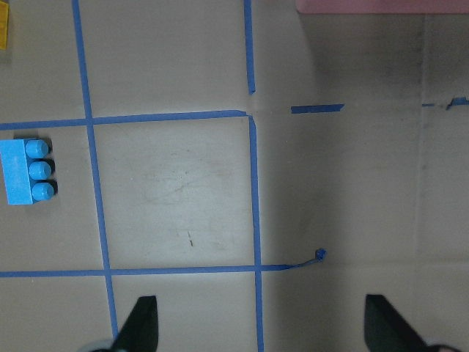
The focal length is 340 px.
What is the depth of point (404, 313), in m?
0.529
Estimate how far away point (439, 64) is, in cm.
46.3
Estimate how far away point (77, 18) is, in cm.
47.6
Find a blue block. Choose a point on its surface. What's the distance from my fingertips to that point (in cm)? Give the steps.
Where the fingertips would meet: pixel (262, 299), depth ≈ 16.0 cm
Blue block: pixel (25, 170), depth ≈ 48.8 cm
Ahead = object depth - fingertip depth = 48.8 - 16.0 = 32.8 cm
Right of the fingertips ≈ -31.6 cm
Down from the fingertips ≈ -6.7 cm
Straight-line distance = √(ahead² + right² + down²) = √(32.8² + (-31.6)² + (-6.7)²) = 46.0 cm
